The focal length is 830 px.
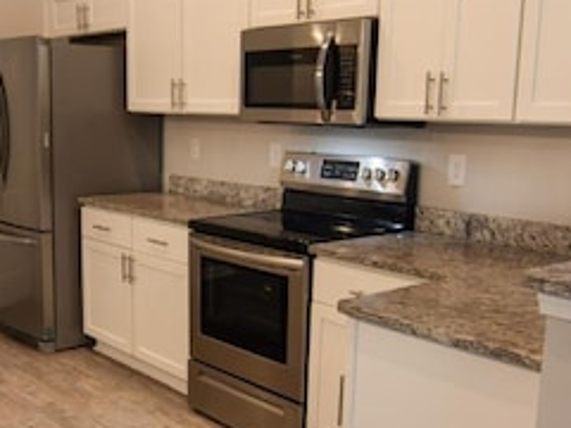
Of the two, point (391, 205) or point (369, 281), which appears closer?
point (369, 281)

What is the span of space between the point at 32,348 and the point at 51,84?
1.49 meters

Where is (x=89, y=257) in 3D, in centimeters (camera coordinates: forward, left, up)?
(444, 108, -24)

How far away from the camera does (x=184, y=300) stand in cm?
381

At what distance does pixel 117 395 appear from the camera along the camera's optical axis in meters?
3.89

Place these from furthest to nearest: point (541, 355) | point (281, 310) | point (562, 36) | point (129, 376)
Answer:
point (129, 376) > point (281, 310) > point (562, 36) > point (541, 355)

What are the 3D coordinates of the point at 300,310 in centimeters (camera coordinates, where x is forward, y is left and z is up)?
(314, -5, -37)

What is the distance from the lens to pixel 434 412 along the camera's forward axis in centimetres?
205

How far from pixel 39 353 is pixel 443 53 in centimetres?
276

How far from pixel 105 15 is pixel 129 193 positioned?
3.28 ft

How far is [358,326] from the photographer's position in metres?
2.21

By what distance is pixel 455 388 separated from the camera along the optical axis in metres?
2.00

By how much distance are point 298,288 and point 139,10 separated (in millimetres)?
1977

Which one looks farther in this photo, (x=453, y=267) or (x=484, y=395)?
(x=453, y=267)

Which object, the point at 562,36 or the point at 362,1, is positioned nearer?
the point at 562,36

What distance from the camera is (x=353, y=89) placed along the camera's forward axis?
128 inches

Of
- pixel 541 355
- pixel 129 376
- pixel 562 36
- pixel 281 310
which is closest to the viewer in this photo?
pixel 541 355

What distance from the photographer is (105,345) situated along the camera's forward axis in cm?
444

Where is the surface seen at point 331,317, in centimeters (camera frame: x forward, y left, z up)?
(304, -16, -38)

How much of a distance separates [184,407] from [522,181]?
1.78m

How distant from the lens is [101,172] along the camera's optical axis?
4.55 metres

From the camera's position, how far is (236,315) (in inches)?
136

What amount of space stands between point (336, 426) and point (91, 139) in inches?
88.1
